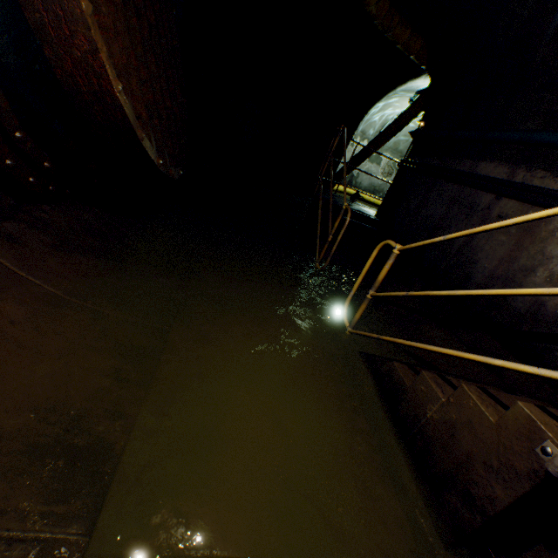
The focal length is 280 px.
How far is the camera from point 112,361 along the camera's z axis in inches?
67.6

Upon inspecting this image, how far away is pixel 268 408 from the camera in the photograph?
6.57 ft

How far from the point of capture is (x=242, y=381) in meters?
2.13

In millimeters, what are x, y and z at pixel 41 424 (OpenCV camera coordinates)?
(-1104, 674, 1296)

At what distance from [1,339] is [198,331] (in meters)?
1.22

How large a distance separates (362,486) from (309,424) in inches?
18.8

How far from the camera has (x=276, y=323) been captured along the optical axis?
2953 mm

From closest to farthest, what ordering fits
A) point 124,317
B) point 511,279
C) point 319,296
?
point 124,317 < point 511,279 < point 319,296

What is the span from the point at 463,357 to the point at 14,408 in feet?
7.67

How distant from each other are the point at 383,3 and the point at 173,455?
7.89 metres

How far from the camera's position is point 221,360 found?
2.23m

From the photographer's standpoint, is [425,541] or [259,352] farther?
[259,352]

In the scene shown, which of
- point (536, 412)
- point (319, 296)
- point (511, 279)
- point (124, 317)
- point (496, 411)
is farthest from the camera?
point (319, 296)

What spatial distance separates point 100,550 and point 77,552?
0.49 ft

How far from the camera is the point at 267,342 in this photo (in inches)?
104

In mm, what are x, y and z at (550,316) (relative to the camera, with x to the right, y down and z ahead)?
(2432, 340, 2498)

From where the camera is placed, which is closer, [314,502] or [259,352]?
[314,502]

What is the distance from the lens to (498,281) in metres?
3.03

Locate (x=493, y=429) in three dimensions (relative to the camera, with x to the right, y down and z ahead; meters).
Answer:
(1.09, 0.76, 1.42)

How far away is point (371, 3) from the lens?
209 inches

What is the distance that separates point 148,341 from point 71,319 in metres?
0.49

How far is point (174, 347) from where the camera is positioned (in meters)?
2.18
